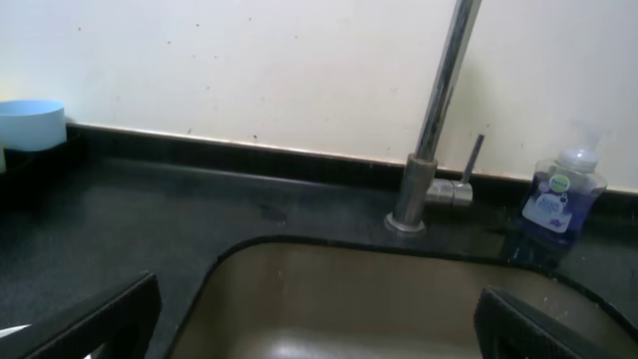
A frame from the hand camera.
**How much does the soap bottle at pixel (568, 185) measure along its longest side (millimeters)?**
128

